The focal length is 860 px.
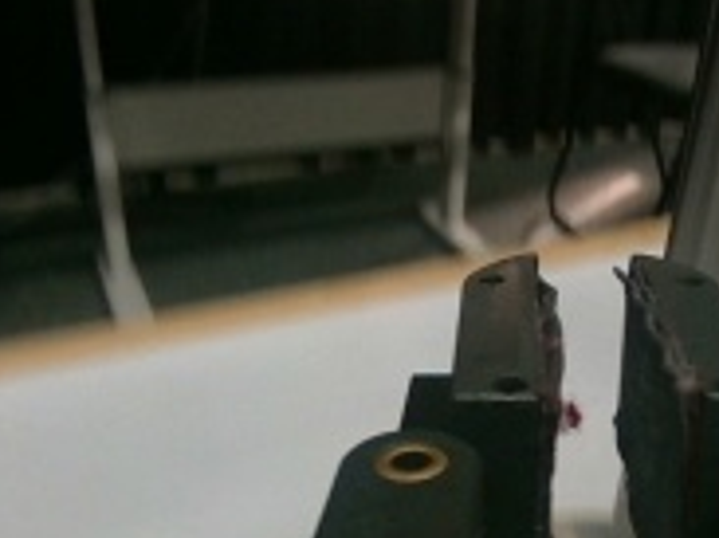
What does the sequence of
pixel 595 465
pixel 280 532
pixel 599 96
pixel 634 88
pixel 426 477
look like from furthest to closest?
pixel 599 96, pixel 634 88, pixel 595 465, pixel 280 532, pixel 426 477

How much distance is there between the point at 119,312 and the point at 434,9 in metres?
1.001

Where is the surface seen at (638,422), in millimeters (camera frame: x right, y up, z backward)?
(31, -17, -90)

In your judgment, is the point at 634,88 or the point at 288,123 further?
the point at 634,88

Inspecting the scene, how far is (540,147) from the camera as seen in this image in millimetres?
2435

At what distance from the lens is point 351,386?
16.41 inches

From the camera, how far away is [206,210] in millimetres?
2116

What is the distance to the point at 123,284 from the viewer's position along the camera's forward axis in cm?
175.0

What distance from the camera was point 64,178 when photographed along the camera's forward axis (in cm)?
206.2

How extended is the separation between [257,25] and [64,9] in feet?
1.489

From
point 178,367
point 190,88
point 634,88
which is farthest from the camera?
point 634,88

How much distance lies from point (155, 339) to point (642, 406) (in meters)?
0.395

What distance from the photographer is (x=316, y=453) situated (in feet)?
1.218

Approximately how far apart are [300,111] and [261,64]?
272 mm

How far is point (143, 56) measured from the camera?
6.225 feet

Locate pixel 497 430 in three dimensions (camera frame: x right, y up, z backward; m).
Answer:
(0.013, -0.015, -0.078)

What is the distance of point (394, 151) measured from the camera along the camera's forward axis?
232.1 cm

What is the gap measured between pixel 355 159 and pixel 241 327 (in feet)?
6.186

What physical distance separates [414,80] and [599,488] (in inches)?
60.82

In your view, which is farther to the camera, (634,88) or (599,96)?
(599,96)

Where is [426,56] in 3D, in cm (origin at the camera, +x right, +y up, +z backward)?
(16.8, 51.5, -209.8)

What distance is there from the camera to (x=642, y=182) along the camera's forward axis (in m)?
2.293

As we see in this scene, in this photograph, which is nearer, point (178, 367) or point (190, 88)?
point (178, 367)
